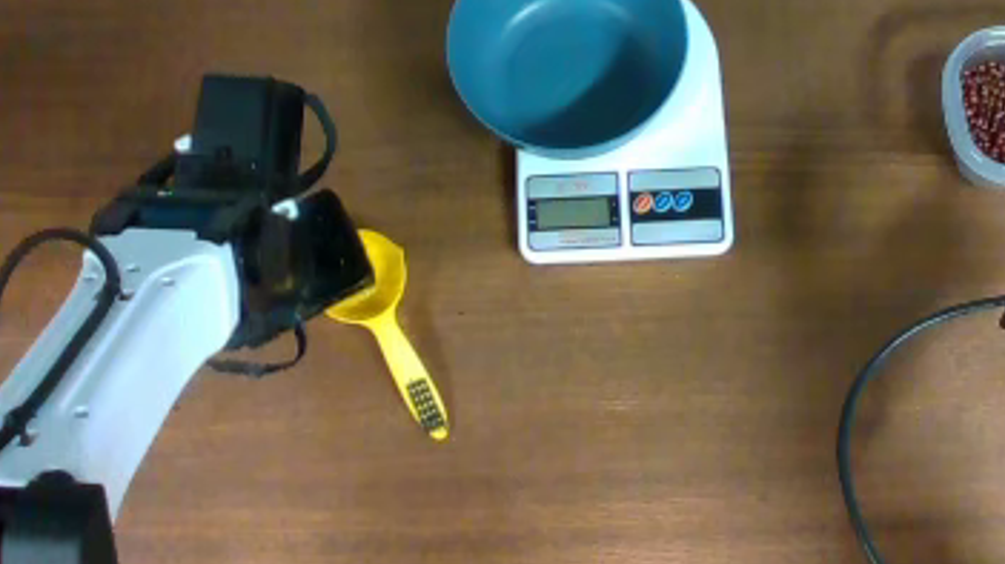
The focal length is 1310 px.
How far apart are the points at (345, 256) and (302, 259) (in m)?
0.05
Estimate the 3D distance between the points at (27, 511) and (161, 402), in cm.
11.7
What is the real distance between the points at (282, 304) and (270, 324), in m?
0.05
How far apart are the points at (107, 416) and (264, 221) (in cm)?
16.4
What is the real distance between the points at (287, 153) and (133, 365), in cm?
22.0
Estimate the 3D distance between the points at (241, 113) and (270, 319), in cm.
16.2
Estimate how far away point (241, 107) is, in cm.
70.0
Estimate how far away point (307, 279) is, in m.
0.77
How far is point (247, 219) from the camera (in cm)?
63.4
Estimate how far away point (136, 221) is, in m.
0.62
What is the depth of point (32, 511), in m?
0.43
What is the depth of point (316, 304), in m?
0.80
